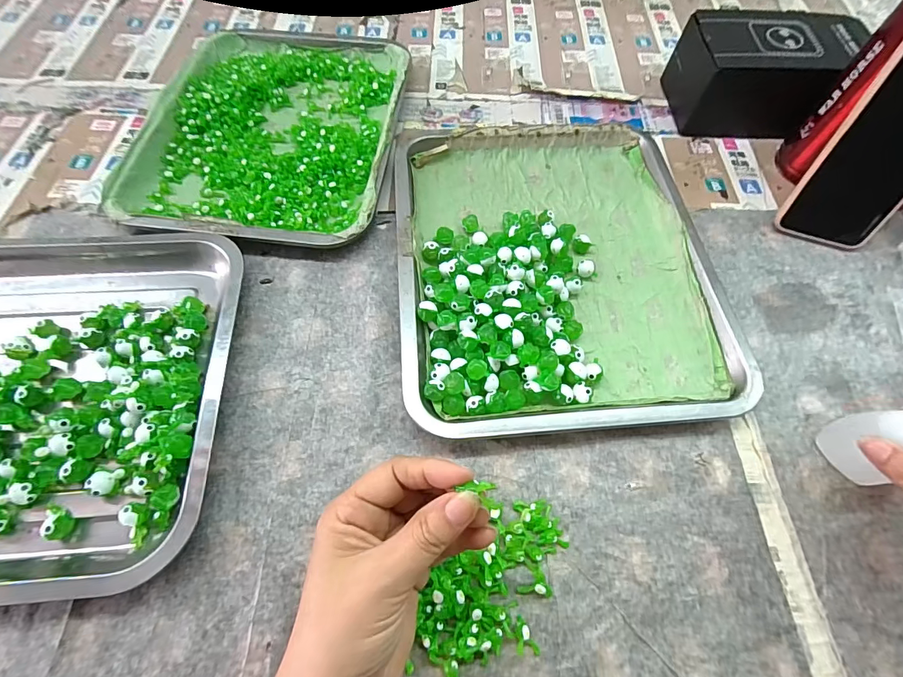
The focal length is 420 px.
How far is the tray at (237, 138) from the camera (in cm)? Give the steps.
Endpoints: (106, 180), (383, 178)
Real size ≈ 28.7 cm
Size in the image = sqrt((383 - 106)^2 + (180 - 178)^2) = 277 px
Distance = focal length * real size / size in the image = 420 * 28.7 / 277 = 43.5 cm
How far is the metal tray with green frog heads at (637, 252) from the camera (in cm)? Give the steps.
Endpoints: (401, 374), (762, 374)
Real size ≈ 31.1 cm
Size in the image = 762 - 401 = 361 px
Distance = focal length * real size / size in the image = 420 * 31.1 / 361 = 36.2 cm
